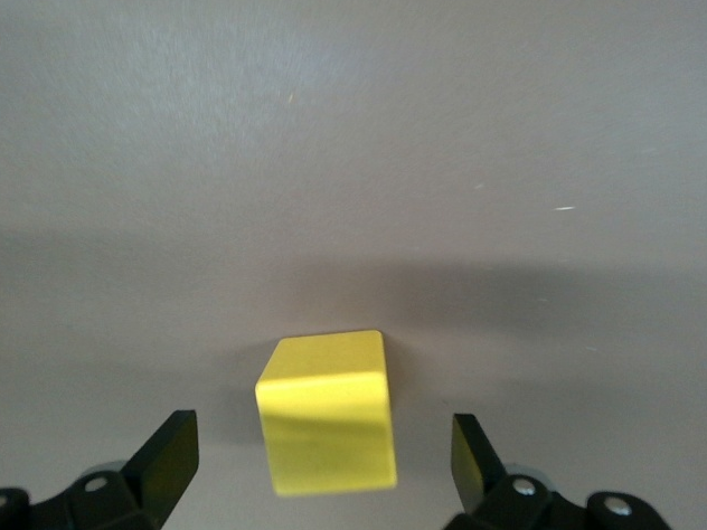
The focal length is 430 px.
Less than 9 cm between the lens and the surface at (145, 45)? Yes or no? no
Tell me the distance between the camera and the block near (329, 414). The photo places the block near (329, 414) at a depth of 15.3 cm.
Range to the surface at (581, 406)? The distance between the lens and the surface at (581, 406) is 20.9 cm.
